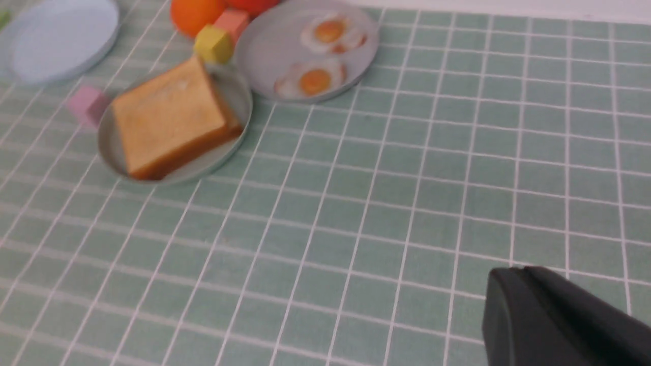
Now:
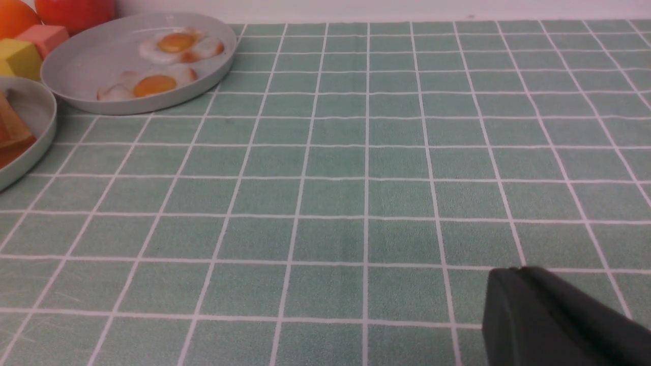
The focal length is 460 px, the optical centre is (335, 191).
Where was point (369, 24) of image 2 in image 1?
[492, 17]
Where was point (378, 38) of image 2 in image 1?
[498, 36]
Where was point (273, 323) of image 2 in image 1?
[395, 281]
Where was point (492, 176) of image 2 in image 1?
[563, 193]
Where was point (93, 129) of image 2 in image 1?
[274, 114]
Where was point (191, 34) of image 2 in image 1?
[341, 21]
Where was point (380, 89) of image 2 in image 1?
[490, 95]
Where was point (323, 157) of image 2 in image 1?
[436, 160]
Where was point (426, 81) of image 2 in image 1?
[531, 90]
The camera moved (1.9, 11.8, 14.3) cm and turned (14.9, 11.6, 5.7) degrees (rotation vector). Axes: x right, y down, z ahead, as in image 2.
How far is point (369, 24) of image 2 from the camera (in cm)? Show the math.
Same point in image 1: (492, 17)
Lens distortion: small
With the camera's turn undone = (492, 17) rotated by (-14.9, -11.6, -5.7) degrees = (377, 140)
Parallax in y = 140 − 24 = 116 px
Pixels from centre = 140 − 191 = -51 px
Depth = (focal length × move down − pixels from centre × move ahead) ÷ parallax = (460 × 11.8 − (-51) × 14.3) ÷ 116 = (5428 − (-729.3)) ÷ 116 = 6157.3 ÷ 116 = 53.1 cm
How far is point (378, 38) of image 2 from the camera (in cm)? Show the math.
Same point in image 1: (498, 36)
Lens distortion: small
With the camera's turn undone = (498, 36) rotated by (-14.9, -11.6, -5.7) degrees = (384, 156)
Parallax in y = 156 − 38 = 118 px
Pixels from centre = 156 − 191 = -35 px
Depth = (focal length × move down − pixels from centre × move ahead) ÷ parallax = (460 × 11.8 − (-35) × 14.3) ÷ 118 = (5428 − (-500.5)) ÷ 118 = 5928.5 ÷ 118 = 50.2 cm
